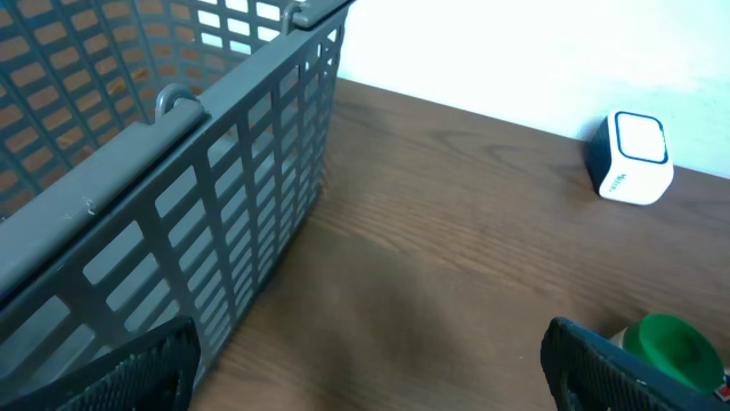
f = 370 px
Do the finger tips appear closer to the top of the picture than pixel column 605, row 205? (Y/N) N.
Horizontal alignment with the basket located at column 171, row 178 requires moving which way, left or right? Left.
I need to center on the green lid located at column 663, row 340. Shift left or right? Right.
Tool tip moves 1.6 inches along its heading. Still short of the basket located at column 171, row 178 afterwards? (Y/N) Y.
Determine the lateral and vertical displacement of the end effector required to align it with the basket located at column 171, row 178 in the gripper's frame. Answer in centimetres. Left 7.3 centimetres, up 2.1 centimetres.
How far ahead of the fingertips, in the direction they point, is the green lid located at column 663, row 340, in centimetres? 16.2 centimetres.
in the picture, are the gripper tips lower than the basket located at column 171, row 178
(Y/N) Y.
